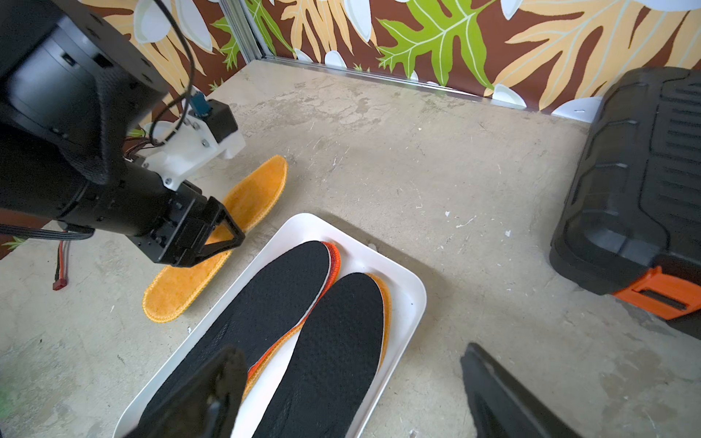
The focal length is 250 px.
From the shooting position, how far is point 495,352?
23.5 cm

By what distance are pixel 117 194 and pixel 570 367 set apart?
1.316 ft

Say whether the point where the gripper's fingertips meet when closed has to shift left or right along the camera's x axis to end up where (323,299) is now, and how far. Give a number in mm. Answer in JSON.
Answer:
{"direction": "left", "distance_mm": 27}

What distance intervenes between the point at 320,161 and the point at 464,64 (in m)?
0.30

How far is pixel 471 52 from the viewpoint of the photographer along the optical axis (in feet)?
1.34

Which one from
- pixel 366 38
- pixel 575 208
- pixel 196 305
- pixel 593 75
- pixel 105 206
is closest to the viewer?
pixel 105 206

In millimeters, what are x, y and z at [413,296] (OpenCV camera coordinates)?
(71, 79, 268)

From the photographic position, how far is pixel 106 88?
0.14m

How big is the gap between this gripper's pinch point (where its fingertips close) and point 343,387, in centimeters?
15.2

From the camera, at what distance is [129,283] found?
0.35 meters

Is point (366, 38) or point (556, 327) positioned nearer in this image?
point (556, 327)

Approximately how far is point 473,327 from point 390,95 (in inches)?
15.90

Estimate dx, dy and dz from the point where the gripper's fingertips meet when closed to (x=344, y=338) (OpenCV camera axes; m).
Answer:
(-0.005, 0.058, 0.143)

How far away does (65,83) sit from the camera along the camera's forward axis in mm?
129

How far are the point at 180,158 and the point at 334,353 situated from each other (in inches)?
9.05

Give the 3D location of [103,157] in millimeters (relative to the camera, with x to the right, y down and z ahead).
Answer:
(-159, -37, 159)

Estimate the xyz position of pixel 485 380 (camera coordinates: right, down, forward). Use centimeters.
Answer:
(4.2, 4.7, 7.6)

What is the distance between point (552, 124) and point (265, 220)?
455 mm

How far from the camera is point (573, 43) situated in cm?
33.0

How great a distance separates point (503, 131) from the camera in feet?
1.25

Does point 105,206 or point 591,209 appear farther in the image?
point 591,209

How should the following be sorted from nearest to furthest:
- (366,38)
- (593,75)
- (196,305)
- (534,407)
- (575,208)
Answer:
(534,407), (575,208), (196,305), (593,75), (366,38)

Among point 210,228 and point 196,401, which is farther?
point 210,228

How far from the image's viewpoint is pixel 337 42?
55.1cm

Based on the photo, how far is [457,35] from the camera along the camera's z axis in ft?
1.32

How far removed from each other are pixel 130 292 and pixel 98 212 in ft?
0.75

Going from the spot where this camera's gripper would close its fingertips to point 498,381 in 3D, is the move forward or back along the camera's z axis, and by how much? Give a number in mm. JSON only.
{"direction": "back", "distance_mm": 23}
